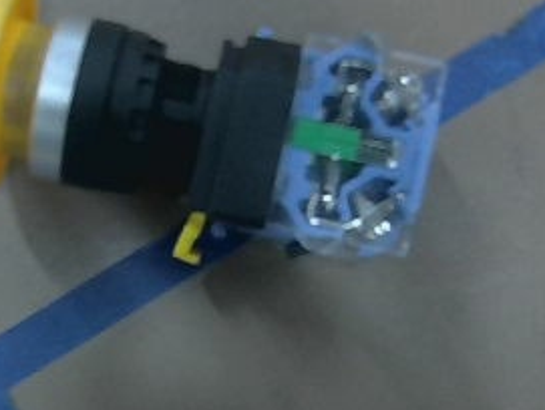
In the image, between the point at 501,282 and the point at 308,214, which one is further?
the point at 501,282

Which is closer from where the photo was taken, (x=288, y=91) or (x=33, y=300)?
(x=288, y=91)

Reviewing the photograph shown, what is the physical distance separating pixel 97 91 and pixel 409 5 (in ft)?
0.230

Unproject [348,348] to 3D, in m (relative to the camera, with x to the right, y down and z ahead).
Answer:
(0.014, 0.027, 0.180)

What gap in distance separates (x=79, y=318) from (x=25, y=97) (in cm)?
4.8

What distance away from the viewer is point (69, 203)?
17.9 centimetres

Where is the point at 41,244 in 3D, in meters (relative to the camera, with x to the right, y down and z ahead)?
(-0.045, 0.008, 0.178)

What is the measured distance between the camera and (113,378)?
0.176 m

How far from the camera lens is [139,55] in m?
0.153

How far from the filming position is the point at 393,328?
0.181 m

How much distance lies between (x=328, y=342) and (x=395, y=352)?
0.50 inches

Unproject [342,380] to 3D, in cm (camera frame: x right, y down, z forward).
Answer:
(1.3, 3.4, 17.9)

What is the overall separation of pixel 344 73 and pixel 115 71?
37 millimetres

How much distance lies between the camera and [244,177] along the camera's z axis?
151 mm

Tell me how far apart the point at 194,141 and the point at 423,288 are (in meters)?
0.056

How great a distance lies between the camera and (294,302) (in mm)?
180

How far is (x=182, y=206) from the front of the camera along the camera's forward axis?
18.1 cm

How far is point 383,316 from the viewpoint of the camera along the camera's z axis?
181mm

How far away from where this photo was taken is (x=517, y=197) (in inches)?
7.31

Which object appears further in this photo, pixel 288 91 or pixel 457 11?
pixel 457 11

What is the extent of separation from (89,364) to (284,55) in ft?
0.227
